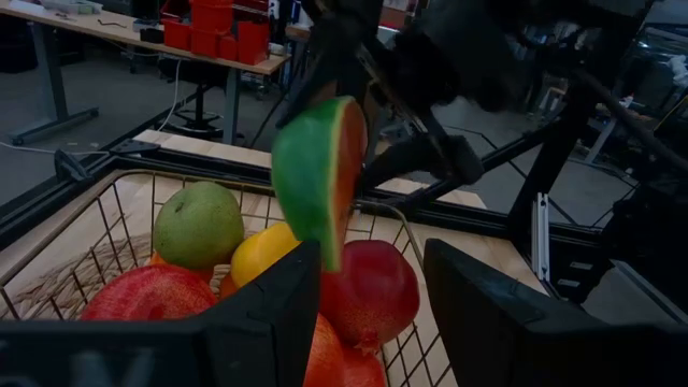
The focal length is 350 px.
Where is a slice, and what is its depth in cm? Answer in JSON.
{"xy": [318, 148], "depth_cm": 20.0}
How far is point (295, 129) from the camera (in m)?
0.214
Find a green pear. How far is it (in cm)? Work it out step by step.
Position in the image: (199, 224)
Endpoints: (154, 225), (242, 225)
Size in the image = 242 - 154 = 88 px
True size ≈ 7.1 cm
Distance = focal length * true size / size in the image = 350 * 7.1 / 88 = 28.2 cm
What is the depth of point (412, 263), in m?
0.533
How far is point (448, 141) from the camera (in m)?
0.260
